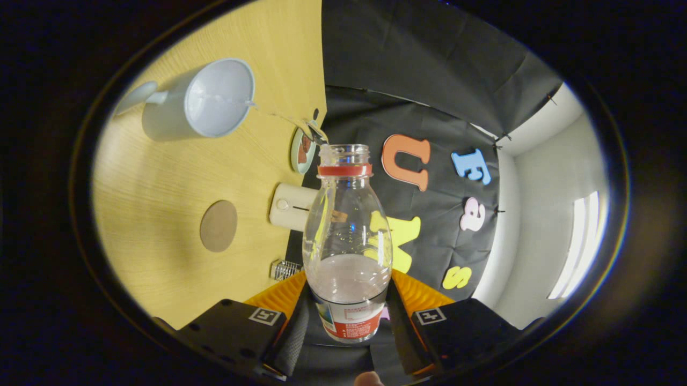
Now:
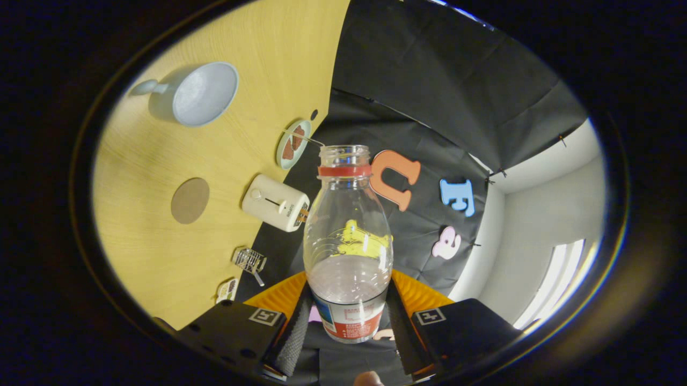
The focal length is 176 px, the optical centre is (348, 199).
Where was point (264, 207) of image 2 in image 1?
[292, 215]
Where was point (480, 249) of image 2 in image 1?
[504, 215]
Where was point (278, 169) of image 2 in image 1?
[295, 175]
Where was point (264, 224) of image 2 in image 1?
[293, 232]
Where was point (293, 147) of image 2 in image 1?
[304, 150]
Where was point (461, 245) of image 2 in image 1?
[486, 214]
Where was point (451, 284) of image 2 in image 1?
[485, 256]
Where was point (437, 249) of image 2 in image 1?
[464, 222]
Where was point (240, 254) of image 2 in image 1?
[277, 269]
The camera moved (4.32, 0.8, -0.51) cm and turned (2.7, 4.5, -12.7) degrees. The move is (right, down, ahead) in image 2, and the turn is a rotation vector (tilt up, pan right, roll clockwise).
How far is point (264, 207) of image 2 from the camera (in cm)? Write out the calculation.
Match in image 1: (292, 215)
Lens distortion: too large to triangulate
Depth by eye ≈ 41.0 cm
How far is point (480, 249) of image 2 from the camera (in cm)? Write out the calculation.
Match in image 1: (504, 215)
Lens distortion: too large to triangulate
Depth by eye ≈ 122.0 cm
